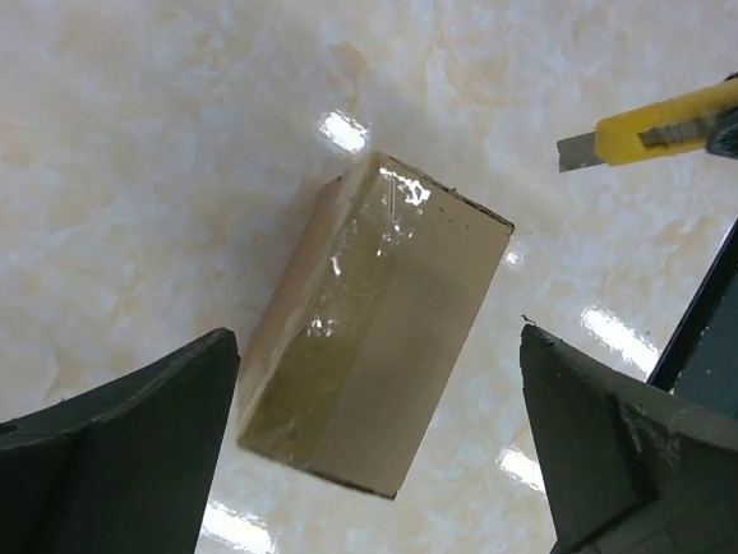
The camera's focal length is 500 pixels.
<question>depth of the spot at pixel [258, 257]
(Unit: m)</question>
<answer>Approximately 0.261 m.</answer>
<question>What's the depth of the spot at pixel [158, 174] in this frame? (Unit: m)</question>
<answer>About 0.245 m from the camera.</answer>
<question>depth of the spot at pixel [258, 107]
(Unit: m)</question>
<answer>Its depth is about 0.256 m.</answer>
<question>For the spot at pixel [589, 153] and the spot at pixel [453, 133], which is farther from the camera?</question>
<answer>Probably the spot at pixel [453, 133].</answer>
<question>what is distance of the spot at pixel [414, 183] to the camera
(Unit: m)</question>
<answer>I'd say 0.174 m.</answer>
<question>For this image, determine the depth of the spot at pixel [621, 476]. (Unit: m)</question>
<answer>It's roughly 0.085 m from the lens.</answer>
